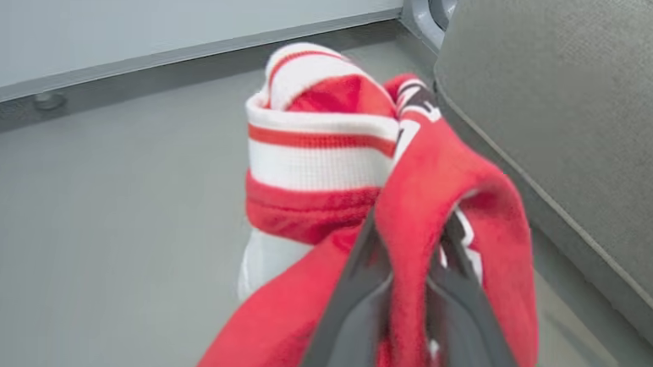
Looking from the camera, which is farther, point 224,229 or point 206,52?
point 206,52

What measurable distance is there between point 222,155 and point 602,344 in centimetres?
59.9

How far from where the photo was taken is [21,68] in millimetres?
598

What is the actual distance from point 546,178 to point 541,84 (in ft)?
0.354

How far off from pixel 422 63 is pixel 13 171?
2.236 ft

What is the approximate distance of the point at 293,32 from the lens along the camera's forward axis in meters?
0.744

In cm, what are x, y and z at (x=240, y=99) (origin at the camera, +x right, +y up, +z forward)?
(-13.9, 14.1, 73.8)

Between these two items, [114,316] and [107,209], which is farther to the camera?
[107,209]

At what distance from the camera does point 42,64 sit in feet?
1.995

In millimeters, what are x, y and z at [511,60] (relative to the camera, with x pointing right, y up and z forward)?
(210, 142, 452)

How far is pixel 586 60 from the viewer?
37.5 cm

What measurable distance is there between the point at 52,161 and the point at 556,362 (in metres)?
0.730

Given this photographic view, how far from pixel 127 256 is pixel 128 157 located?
168 millimetres

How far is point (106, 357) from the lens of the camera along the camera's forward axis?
17.94 inches

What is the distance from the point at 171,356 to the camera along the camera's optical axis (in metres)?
0.457

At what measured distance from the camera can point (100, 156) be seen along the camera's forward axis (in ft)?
2.096

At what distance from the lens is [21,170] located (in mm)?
617

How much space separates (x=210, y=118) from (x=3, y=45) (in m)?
0.260

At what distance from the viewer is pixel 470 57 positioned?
507 mm

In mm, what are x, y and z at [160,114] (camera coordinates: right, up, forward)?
(-255, 106, 701)

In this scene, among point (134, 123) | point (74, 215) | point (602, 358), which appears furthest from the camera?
point (134, 123)

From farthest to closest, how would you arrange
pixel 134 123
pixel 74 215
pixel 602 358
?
pixel 134 123 > pixel 74 215 > pixel 602 358
